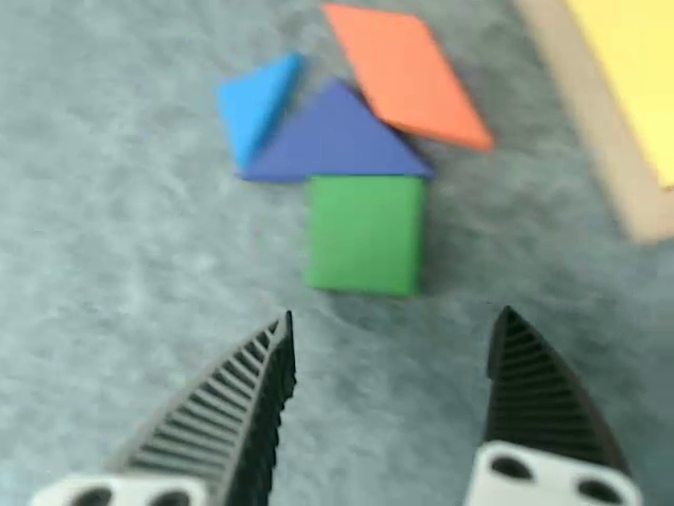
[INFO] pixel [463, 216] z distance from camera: 0.13 m
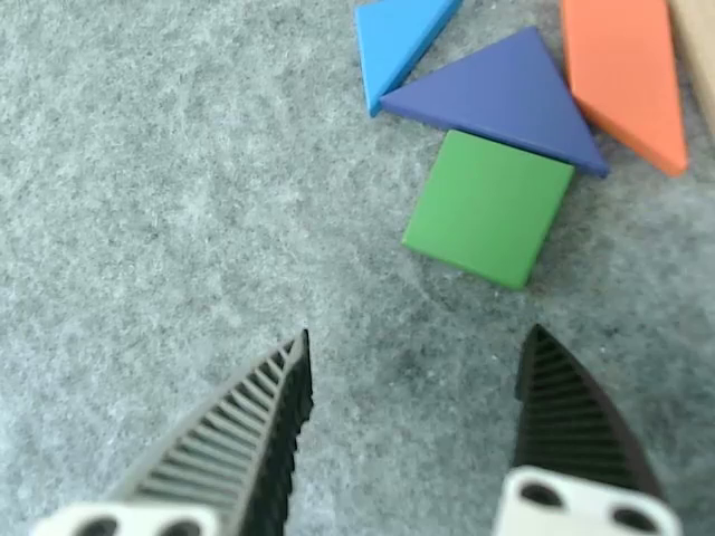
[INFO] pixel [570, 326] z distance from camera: 0.13 m
